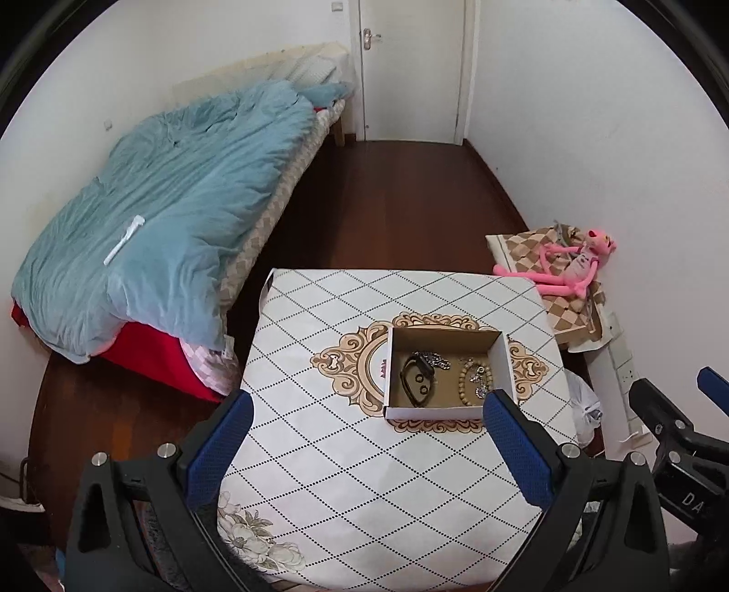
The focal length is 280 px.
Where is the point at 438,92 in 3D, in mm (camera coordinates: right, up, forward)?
(580, 1749, 1699)

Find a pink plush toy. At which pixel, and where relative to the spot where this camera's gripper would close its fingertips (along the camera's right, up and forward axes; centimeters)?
(570,269), offset (69.4, 17.2, 63.2)

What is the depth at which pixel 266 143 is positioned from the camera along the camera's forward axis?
77.2cm

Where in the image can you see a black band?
(413, 385)

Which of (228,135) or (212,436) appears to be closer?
(212,436)

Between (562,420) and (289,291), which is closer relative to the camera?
(562,420)

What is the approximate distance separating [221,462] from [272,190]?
2.649 ft

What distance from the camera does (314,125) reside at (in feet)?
3.63

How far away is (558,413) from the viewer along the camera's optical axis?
371 mm

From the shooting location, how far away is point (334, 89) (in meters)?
1.45

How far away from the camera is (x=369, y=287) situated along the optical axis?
54.2 cm

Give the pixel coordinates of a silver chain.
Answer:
(435,360)

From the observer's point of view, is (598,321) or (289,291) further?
(598,321)

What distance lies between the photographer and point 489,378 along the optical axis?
41.2 cm

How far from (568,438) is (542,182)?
1172mm

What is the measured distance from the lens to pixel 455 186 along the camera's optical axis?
162.1 cm

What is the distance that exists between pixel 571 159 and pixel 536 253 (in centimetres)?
44.9

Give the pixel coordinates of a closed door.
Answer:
(410, 68)

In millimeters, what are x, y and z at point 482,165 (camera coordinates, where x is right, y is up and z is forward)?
(853, 1063, 1741)

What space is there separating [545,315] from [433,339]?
274 mm

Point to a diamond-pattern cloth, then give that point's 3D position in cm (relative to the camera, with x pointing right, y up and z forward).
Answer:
(319,410), at (-7.1, -15.3, 40.2)

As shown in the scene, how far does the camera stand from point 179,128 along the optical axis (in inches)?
49.46

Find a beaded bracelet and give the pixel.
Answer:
[465,380]
